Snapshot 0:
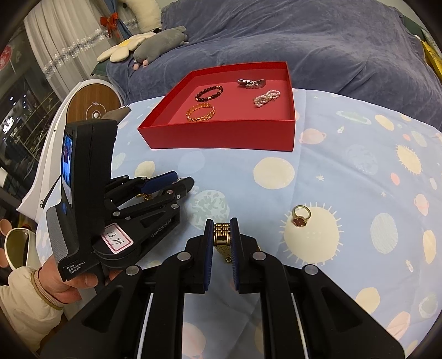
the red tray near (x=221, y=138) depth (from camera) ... 8.9 in.
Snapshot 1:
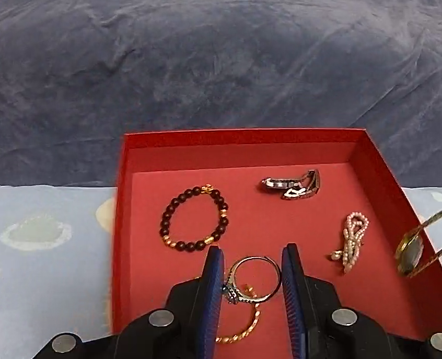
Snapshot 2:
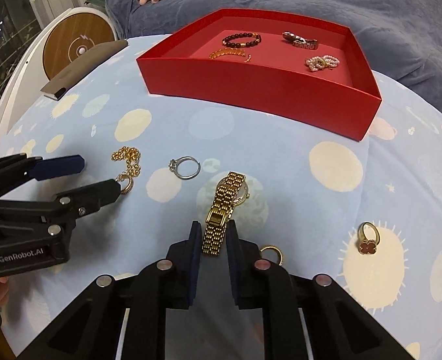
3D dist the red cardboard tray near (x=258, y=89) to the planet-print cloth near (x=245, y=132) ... 1.6 in.
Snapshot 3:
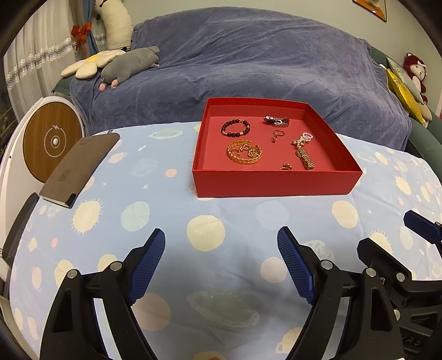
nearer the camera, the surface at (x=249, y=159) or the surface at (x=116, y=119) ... The surface at (x=249, y=159).
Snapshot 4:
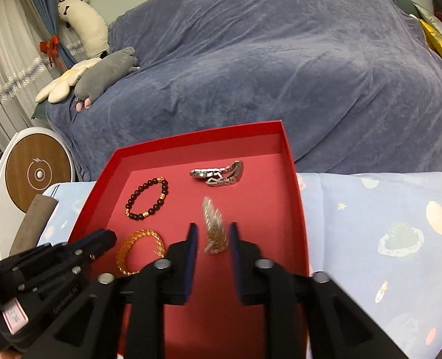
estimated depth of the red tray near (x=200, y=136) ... 8.9 in.
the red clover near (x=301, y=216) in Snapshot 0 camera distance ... 6.2 in.
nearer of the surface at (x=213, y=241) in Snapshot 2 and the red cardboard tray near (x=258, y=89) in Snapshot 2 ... The surface at (x=213, y=241) in Snapshot 2.
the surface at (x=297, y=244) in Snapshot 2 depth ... 4.7 in.
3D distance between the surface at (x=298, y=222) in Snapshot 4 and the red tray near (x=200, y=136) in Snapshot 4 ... 5.9 in.
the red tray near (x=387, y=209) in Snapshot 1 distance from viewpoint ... 10.9 in.
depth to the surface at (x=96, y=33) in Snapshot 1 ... 23.2 in.
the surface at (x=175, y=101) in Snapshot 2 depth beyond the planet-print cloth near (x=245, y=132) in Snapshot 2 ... 1.4 in.
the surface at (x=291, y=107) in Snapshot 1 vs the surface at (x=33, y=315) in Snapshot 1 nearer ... The surface at (x=33, y=315) in Snapshot 1.
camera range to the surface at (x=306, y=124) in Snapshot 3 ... 14.1 in.
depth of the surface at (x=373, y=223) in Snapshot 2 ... 4.5 in.
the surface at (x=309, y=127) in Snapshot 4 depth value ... 21.0 in.
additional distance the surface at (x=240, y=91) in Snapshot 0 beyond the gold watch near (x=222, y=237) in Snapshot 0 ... 8.7 in.
